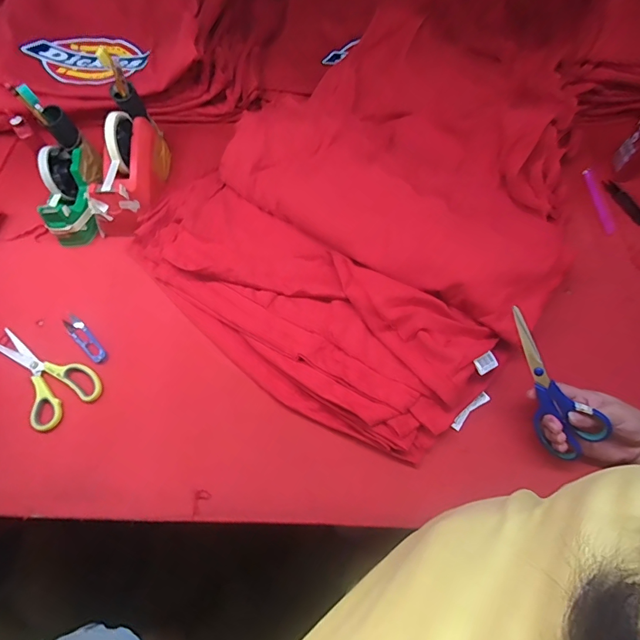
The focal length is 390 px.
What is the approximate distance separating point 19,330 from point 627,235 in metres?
0.93

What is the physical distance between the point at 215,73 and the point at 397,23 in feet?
1.11

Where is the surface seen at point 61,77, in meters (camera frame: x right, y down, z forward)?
(-0.481, -0.452, 0.734)

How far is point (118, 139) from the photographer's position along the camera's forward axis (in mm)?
610

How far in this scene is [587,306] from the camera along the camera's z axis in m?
0.58

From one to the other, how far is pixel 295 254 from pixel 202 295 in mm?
150

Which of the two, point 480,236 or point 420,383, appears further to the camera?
point 480,236

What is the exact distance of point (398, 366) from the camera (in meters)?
0.52

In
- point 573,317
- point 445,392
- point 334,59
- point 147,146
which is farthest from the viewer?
point 334,59

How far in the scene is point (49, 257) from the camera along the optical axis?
644mm

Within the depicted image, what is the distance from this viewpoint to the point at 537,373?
45.1cm

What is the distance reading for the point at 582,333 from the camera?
582mm

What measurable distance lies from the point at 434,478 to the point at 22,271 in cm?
69.1

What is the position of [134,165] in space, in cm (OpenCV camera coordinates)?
(-29.6, -24.5, 62.7)

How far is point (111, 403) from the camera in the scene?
1.741 ft

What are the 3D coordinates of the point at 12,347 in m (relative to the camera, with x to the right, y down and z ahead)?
(-0.445, 0.040, 0.569)

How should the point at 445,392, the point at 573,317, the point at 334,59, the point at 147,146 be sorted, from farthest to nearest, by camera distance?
the point at 334,59
the point at 147,146
the point at 573,317
the point at 445,392

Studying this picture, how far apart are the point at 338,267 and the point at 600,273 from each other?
392 mm

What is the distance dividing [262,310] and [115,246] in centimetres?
28.0

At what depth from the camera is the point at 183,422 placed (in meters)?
0.52

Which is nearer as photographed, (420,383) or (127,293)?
(420,383)

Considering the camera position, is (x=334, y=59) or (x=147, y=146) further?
(x=334, y=59)

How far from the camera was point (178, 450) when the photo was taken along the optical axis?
50.2 cm
